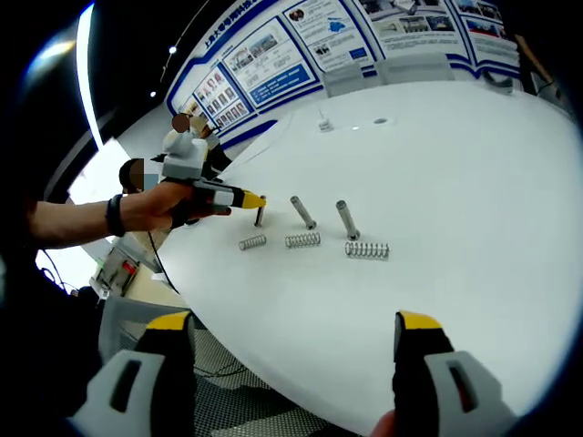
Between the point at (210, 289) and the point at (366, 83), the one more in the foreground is the point at (210, 289).
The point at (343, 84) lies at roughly 1.53 m from the camera.
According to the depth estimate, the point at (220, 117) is 2.97 m from the camera.
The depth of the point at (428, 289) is 0.15 m.
